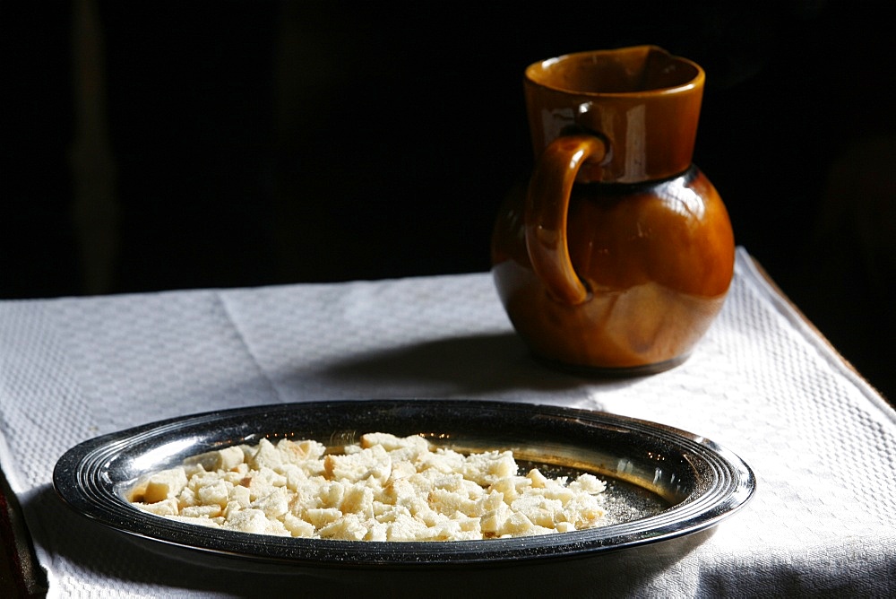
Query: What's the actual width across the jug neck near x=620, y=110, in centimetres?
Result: Approximately 11.8 cm.
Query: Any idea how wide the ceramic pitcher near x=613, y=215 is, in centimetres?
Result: It's about 15.5 cm across.
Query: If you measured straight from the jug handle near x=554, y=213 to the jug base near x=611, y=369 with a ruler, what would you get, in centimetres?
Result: The distance is about 13.2 cm.
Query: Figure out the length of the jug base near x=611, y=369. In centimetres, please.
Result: I make the jug base near x=611, y=369 about 10.5 cm.
